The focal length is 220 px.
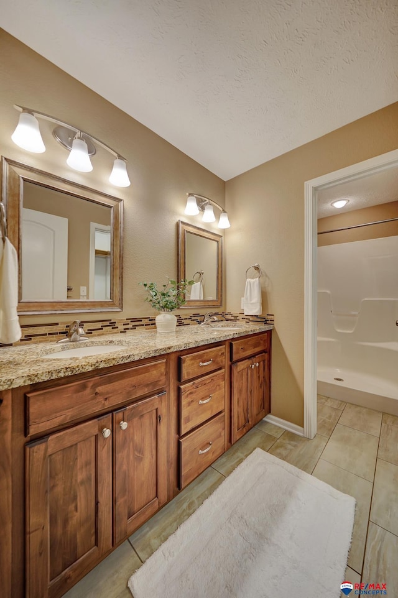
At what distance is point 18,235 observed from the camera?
1.14 metres

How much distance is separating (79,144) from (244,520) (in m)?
2.24

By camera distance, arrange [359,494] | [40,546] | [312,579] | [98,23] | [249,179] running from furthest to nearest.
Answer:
[249,179]
[359,494]
[98,23]
[312,579]
[40,546]

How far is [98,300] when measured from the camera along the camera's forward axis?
4.72ft

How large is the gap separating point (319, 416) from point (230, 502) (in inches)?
51.9

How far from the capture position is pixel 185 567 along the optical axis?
0.92 meters

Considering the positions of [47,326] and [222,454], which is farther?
[222,454]

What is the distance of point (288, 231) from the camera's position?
1939mm

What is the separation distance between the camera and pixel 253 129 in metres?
1.71

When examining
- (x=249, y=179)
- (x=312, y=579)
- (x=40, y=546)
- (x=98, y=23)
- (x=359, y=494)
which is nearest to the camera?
(x=40, y=546)

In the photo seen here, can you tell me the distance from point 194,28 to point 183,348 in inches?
63.2

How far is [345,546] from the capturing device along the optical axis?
1.00 m

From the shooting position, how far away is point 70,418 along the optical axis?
2.60 ft

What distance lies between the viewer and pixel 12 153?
112 cm

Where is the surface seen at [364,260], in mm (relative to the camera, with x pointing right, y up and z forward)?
(2161, 499, 2861)

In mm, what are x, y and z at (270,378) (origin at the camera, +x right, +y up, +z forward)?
(658, -738, 2027)

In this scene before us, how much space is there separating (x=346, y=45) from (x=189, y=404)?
2.09 meters

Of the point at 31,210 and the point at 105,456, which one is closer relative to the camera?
the point at 105,456

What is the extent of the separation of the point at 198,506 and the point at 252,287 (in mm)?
1616

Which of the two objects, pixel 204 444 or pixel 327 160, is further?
pixel 327 160

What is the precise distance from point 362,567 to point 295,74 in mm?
2499

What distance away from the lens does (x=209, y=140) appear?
1847 millimetres

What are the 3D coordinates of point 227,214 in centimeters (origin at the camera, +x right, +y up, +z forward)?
(30, 90, 236)
